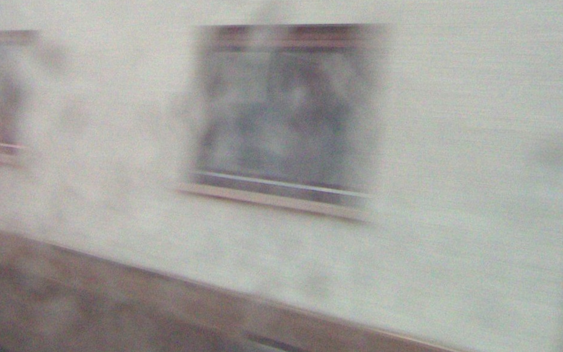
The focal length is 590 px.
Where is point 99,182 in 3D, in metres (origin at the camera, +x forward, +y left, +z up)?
(5.59, 1.76, -0.06)

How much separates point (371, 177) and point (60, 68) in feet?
11.1

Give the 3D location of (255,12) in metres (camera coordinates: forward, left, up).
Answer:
(4.93, 0.22, 1.31)

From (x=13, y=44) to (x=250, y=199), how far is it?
3486 millimetres

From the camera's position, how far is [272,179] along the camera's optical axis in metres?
5.11

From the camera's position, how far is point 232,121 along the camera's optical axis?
5.68 metres

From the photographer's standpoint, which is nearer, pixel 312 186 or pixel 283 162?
pixel 312 186

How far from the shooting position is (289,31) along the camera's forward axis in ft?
15.9

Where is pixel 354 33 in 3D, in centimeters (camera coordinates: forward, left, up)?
(465, -55, 105)

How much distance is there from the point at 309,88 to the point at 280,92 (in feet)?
2.01

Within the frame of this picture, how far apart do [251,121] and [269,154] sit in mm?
370

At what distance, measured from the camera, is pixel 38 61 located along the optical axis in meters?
5.96

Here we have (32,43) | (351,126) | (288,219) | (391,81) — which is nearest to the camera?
(391,81)

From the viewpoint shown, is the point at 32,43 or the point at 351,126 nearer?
the point at 351,126

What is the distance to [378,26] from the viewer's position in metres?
4.51

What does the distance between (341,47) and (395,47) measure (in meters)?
0.47

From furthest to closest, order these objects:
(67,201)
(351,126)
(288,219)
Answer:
1. (67,201)
2. (351,126)
3. (288,219)

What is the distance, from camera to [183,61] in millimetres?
5205

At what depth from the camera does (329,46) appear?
4741mm

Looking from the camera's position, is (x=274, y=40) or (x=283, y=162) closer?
(x=274, y=40)

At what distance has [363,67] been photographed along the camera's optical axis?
5.13 meters

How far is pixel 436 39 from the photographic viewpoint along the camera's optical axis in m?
4.32

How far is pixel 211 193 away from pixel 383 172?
1.46m
